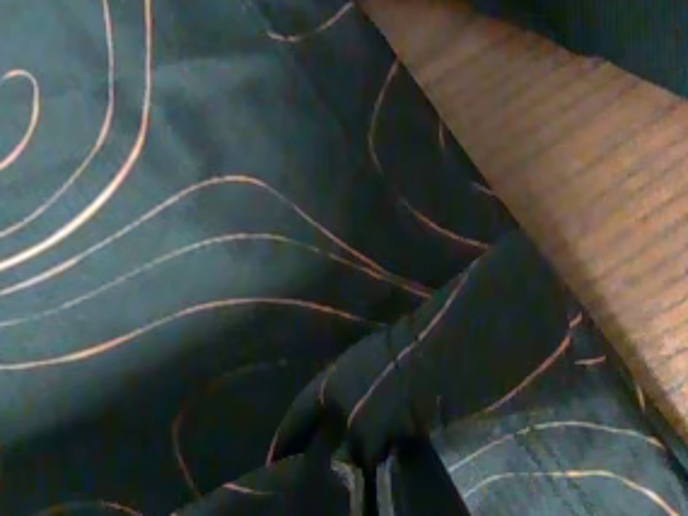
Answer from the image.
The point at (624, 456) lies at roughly 0.151 m from the camera.
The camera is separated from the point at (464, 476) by 0.156 m.
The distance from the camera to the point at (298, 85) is 0.164 m.
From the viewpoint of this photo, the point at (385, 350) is 0.160 m away.
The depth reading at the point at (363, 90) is 0.161 m.
